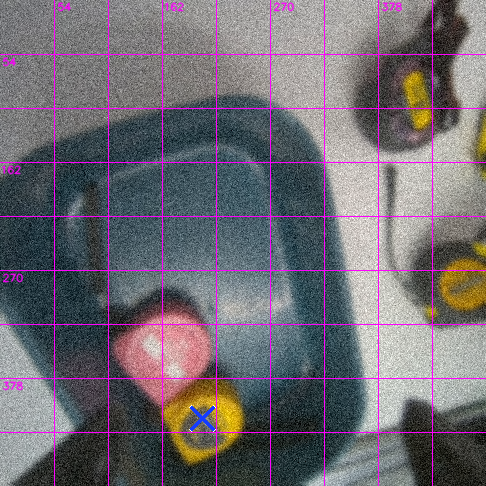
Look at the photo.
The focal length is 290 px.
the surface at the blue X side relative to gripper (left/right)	Left
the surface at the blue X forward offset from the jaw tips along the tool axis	8 centimeters
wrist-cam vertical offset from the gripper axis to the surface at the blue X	Down 13 centimeters
